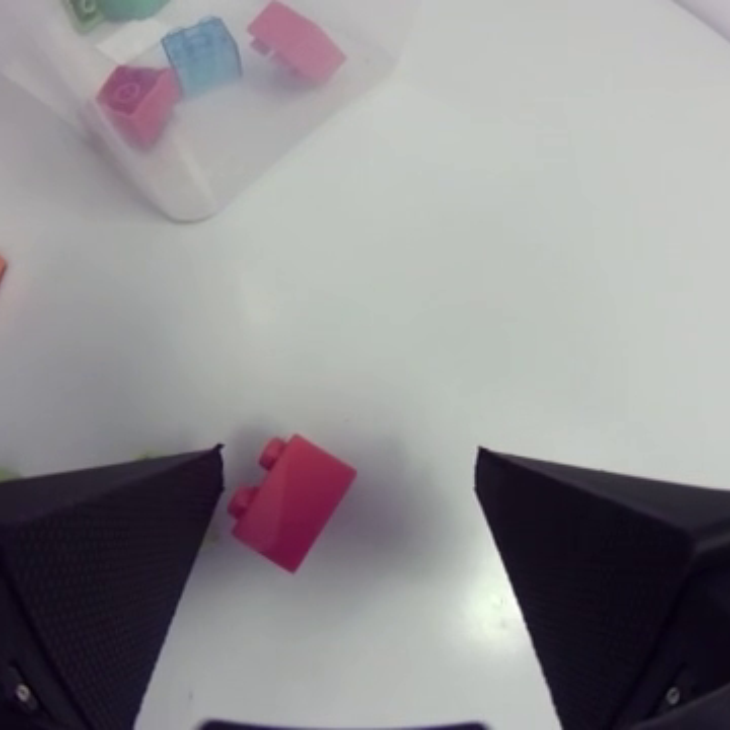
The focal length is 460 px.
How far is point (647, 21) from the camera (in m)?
0.249
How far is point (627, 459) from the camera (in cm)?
14.7
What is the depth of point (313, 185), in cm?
17.3
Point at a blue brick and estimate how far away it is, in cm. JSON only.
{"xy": [205, 55], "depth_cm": 17.6}
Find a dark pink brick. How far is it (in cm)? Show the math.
Position in the image: (295, 497)
Opposite edges: (260, 481), (325, 523)
Size in pixels = sqrt((325 - 260)**2 + (523 - 481)**2) = 77 px
True size ~ 1.9 cm
Depth = focal length * true size / size in pixels = 460 * 1.9 / 77 = 11.4 cm
